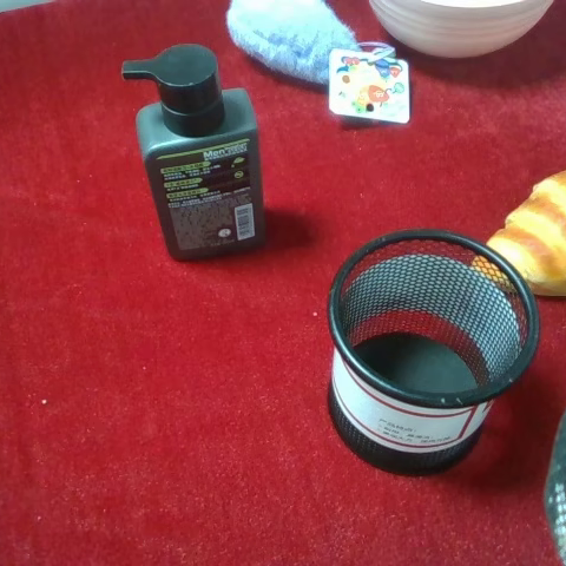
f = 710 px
Measured along the approach axis, the fingertips are short of the grey pump bottle at (198, 135) by 0.277m.
Relative to the jaws, the side-to-side position of the grey pump bottle at (198, 135) is 0.025m to the left.
